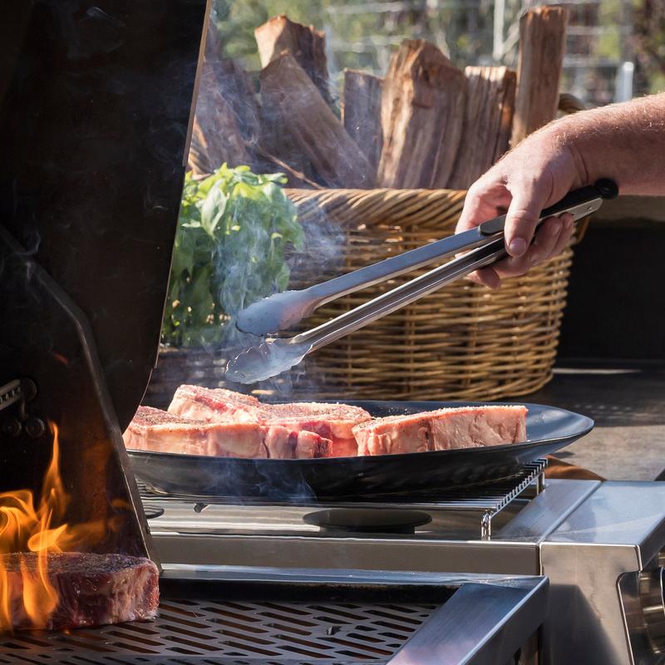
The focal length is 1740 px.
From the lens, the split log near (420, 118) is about 219.2 centimeters away.
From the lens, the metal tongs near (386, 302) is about 143.3 centimeters away.
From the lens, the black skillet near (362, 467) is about 134.5 centimeters away.
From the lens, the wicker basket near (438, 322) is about 198.6 centimeters away.
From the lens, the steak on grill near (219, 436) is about 140.3 centimeters away.
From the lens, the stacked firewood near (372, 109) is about 225.7 centimeters away.
